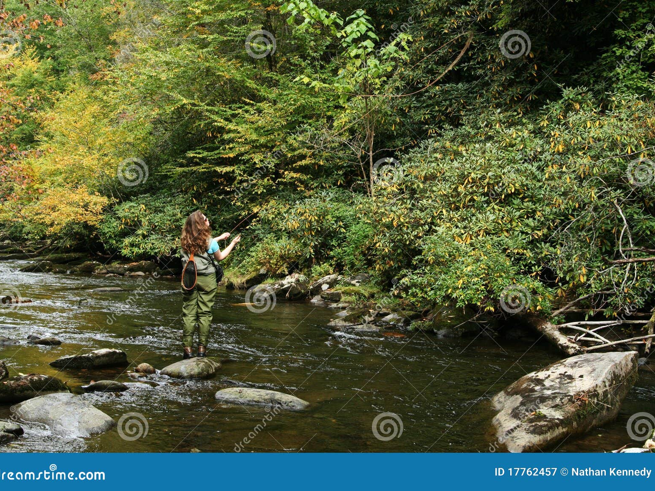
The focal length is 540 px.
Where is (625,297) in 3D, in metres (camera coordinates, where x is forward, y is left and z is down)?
(8.29, -4.52, 0.79)

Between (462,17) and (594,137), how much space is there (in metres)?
7.00

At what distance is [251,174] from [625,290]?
43.5 ft

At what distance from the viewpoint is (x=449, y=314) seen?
9.65 m

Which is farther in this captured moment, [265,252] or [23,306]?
[265,252]

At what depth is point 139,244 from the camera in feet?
61.0

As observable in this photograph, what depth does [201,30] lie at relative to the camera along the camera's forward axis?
2128cm

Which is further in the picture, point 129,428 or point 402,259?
point 402,259

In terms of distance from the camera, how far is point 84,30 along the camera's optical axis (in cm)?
3463

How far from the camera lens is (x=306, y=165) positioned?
18168 millimetres

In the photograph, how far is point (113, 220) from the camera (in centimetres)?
1944

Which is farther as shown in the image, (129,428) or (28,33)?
(28,33)

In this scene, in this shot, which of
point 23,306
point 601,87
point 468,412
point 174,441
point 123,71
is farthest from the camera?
point 123,71

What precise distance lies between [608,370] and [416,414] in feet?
6.35

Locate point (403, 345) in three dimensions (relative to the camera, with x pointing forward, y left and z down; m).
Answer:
(8.53, -1.19, 1.57)

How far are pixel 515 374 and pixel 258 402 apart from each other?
3.47m

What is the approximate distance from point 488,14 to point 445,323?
9341 mm

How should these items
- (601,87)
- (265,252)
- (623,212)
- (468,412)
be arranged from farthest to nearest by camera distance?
(265,252) > (601,87) > (623,212) > (468,412)

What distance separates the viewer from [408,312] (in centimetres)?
1042

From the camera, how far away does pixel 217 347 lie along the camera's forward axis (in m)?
7.91

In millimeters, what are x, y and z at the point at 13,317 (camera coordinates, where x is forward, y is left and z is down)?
(9172, 5317, 1221)

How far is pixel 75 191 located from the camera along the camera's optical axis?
64.1 feet

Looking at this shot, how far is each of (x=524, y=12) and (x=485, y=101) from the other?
2422mm
